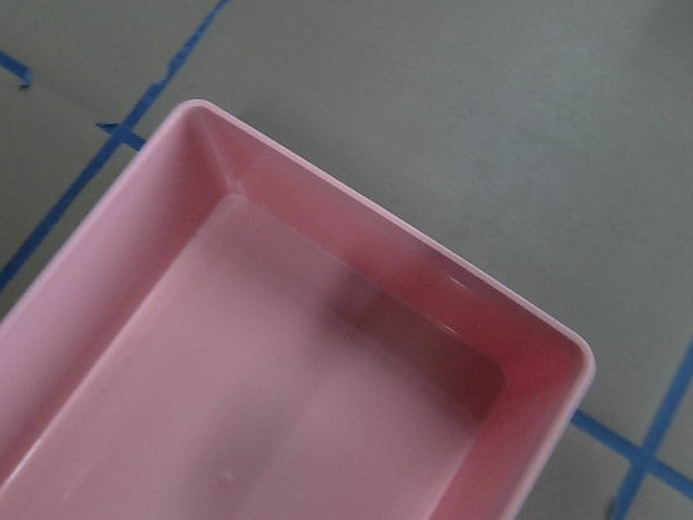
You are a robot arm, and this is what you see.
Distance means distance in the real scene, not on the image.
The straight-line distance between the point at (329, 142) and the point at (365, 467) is 21.9 centimeters.
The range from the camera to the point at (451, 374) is 37.0 centimeters.
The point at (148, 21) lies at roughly 43.7 centimeters from the camera.
